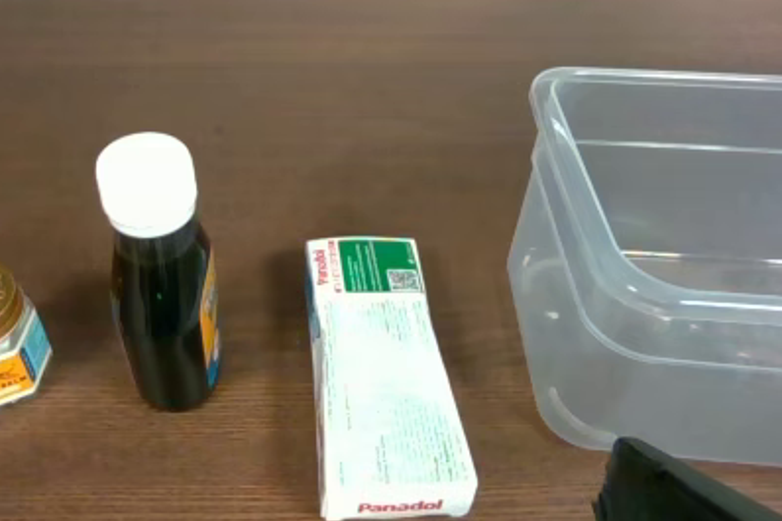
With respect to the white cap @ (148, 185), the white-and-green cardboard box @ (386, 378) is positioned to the right in the frame.
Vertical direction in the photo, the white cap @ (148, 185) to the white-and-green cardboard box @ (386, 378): down.
